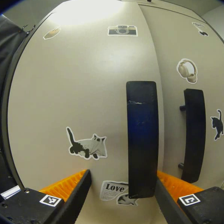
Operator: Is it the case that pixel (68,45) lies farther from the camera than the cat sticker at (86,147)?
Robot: Yes
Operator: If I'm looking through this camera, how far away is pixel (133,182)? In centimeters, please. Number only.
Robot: 10.3
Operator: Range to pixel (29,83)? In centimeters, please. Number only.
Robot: 16.9
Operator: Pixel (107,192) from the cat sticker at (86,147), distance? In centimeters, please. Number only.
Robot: 8.5
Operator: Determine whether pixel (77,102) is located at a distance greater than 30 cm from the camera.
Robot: No
